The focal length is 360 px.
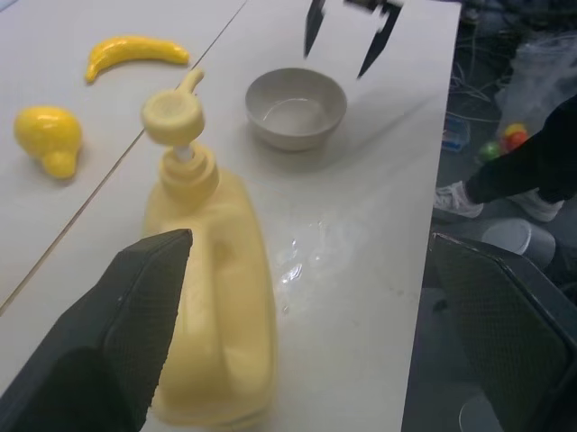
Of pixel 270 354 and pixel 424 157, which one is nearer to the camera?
pixel 270 354

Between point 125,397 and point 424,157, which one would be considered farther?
point 424,157

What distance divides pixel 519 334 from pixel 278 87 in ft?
1.408

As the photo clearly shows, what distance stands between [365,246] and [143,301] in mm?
316

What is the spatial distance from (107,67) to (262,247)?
0.438 m

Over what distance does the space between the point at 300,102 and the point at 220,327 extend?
14.32 inches

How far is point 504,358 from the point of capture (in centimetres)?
6.7

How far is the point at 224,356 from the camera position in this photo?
5.88 inches

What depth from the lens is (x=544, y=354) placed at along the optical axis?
0.196ft

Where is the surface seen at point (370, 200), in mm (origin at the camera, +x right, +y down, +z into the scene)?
(92, -19, 396)

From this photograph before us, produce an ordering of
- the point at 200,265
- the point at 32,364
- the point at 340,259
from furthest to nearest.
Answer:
the point at 340,259 → the point at 200,265 → the point at 32,364

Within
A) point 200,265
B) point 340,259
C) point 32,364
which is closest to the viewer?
point 32,364

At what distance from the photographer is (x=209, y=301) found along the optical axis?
14.9 cm

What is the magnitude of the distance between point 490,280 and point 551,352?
19mm

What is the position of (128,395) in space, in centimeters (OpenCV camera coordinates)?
(-2.9, 3.2, 6.3)

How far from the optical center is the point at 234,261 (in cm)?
18.4

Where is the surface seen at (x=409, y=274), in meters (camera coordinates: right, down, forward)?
(0.120, 0.056, 0.350)

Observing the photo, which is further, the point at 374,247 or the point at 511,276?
the point at 374,247

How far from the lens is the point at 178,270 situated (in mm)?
90

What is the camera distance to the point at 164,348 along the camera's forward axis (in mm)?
80

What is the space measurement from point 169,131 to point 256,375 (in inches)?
4.78

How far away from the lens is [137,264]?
0.071m

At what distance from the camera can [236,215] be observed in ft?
0.631
